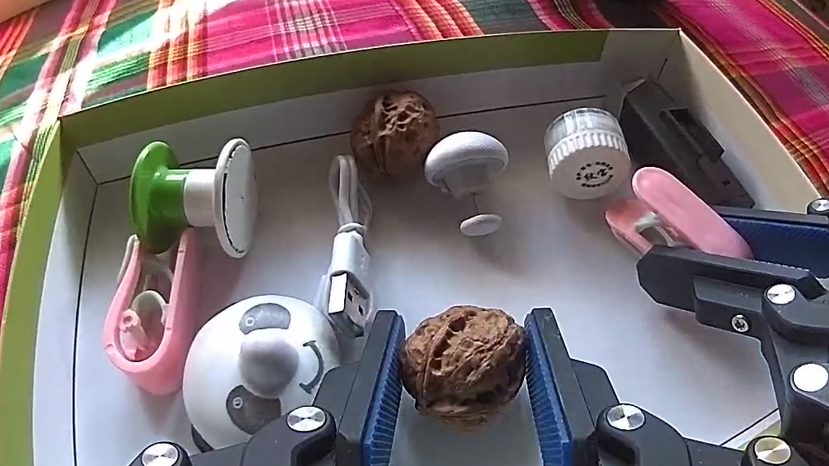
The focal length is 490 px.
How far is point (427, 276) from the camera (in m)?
0.14
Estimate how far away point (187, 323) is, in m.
0.11
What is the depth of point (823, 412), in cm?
6.4
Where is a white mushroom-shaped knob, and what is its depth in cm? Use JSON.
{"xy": [466, 165], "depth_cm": 14.6}
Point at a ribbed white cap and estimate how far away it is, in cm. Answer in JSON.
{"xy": [586, 157], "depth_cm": 14.8}
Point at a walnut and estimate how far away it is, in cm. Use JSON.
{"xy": [462, 364], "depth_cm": 9.9}
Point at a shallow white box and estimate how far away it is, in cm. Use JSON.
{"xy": [62, 233], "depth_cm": 11.8}
